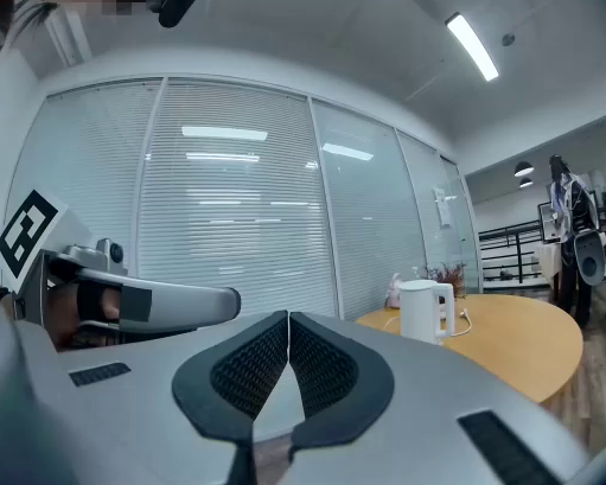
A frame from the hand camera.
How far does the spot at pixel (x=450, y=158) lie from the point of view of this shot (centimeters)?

It's 230.7 cm away.

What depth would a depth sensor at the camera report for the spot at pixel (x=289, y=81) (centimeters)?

It's about 113.4 cm away.

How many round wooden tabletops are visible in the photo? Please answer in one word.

One

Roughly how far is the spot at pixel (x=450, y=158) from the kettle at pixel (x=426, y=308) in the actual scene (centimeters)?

approx 315.1 cm

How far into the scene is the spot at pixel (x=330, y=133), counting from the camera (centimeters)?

Approximately 122.0 cm.

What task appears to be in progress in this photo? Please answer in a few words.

Possibly approaching items on a table

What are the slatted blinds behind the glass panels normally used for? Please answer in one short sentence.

They are normally used to provide privacy and control light.

